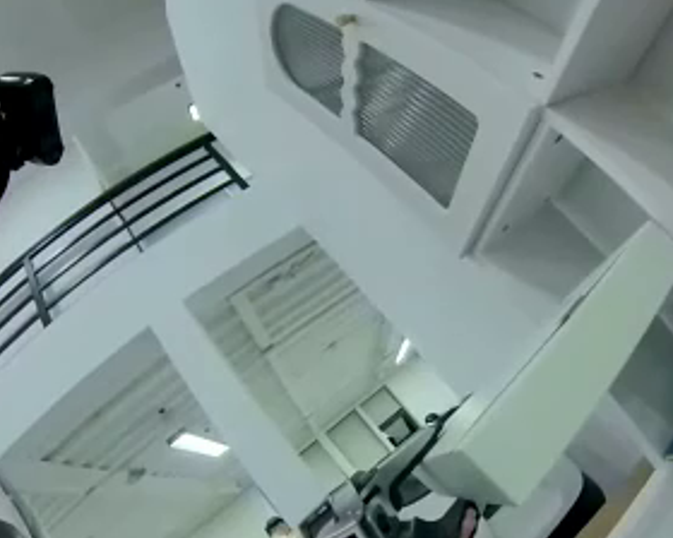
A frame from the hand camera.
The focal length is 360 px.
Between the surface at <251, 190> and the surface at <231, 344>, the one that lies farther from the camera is the surface at <231, 344>.
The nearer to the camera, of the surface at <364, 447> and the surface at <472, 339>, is the surface at <472, 339>.
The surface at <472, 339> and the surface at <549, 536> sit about 2.3 ft from each other.
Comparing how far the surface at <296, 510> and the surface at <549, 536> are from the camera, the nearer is the surface at <549, 536>.
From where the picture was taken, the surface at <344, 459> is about 13.0 ft away.
